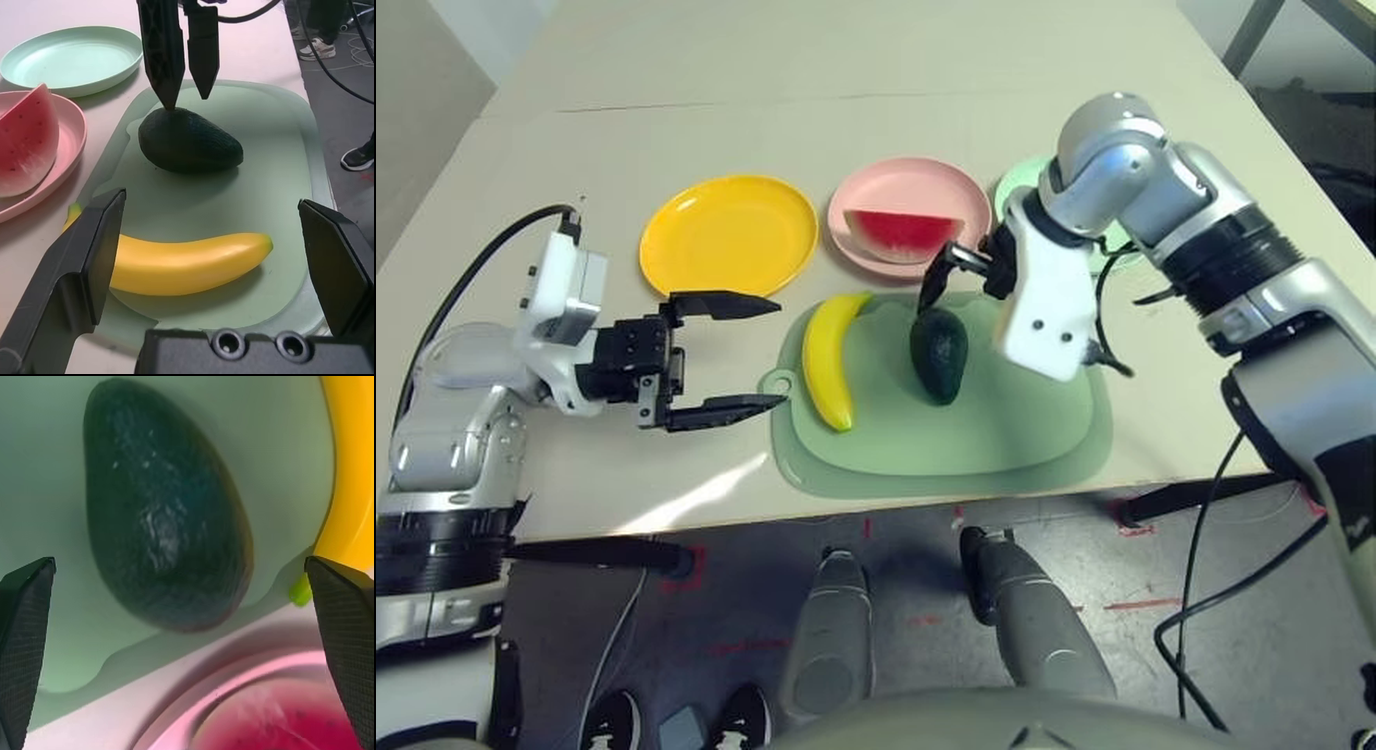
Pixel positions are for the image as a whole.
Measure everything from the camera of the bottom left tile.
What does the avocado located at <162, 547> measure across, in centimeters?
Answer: 5.6 centimeters
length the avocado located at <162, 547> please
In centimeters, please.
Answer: 9.6 centimeters
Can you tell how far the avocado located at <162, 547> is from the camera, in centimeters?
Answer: 14.3 centimeters
